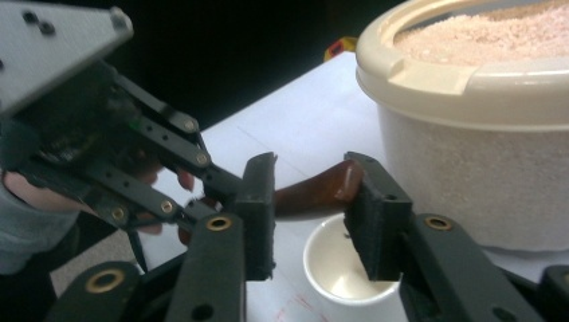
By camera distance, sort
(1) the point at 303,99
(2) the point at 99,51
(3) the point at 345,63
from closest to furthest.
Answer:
(2) the point at 99,51 < (1) the point at 303,99 < (3) the point at 345,63

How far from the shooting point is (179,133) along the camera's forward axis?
0.558ft

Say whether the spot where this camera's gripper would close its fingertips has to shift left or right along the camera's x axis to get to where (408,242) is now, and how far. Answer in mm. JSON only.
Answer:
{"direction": "right", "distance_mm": 21}

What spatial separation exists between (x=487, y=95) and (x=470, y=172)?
5.6 cm

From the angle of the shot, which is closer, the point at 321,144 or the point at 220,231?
the point at 220,231

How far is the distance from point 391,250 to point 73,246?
1.324 feet

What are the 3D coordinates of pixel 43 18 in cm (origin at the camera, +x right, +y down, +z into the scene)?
(-9.8, -5.8, 11.8)

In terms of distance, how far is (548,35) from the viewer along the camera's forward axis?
0.185 metres

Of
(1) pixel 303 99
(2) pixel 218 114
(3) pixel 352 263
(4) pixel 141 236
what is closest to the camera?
(3) pixel 352 263

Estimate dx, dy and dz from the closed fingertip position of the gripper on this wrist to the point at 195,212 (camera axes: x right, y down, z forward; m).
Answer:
(-0.053, 0.019, 0.032)

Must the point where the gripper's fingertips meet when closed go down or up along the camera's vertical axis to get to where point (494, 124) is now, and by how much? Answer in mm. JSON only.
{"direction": "up", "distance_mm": 23}

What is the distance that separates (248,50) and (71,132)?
115.7 centimetres

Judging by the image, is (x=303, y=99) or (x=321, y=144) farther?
(x=303, y=99)

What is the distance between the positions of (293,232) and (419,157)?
14.6cm

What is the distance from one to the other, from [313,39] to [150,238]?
4.122ft

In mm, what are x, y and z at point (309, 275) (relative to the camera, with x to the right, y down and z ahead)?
(15, 67, 168)

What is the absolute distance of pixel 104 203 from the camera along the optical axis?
14.2 cm

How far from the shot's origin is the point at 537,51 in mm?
178

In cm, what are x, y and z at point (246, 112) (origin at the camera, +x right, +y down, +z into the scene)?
(-6.8, -8.8, 53.0)

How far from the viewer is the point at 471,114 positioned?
136 mm

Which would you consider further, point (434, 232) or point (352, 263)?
point (352, 263)

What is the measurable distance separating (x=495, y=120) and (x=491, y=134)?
0.63 inches

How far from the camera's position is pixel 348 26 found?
141.9 centimetres

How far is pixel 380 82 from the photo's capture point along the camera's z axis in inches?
6.78

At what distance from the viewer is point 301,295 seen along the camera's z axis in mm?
236

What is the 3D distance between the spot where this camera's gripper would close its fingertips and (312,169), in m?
0.242

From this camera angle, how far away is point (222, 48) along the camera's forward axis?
1.152 metres
